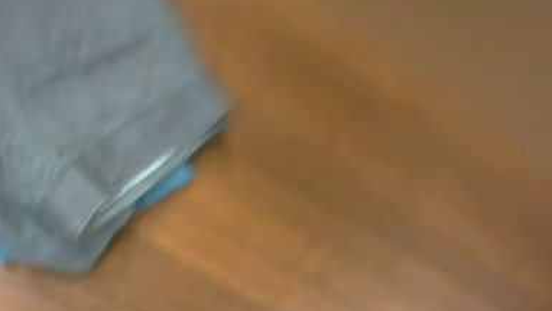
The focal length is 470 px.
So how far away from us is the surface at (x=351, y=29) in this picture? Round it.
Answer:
66 centimetres
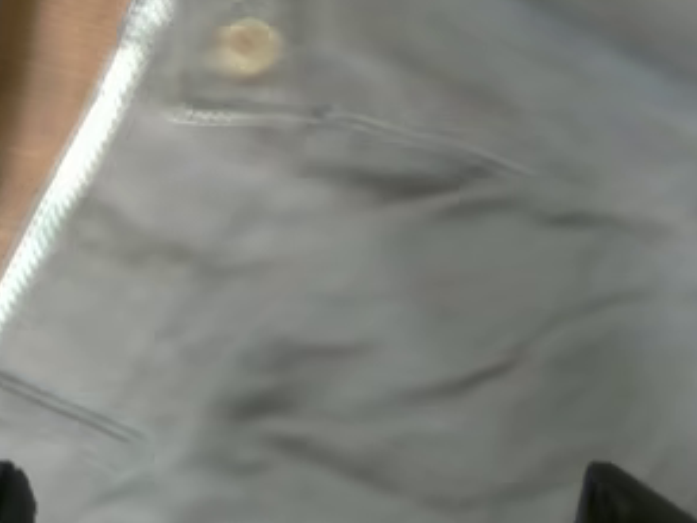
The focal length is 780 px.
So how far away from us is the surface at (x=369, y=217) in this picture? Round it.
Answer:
23 centimetres
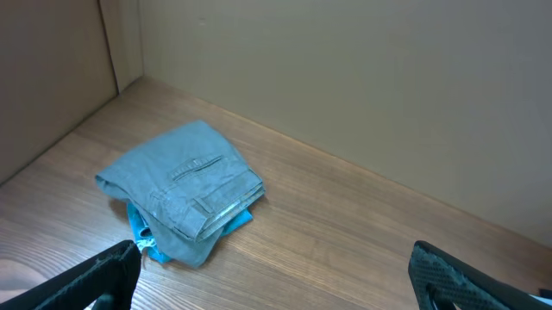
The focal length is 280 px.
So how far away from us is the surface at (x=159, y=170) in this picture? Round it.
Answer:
53 centimetres
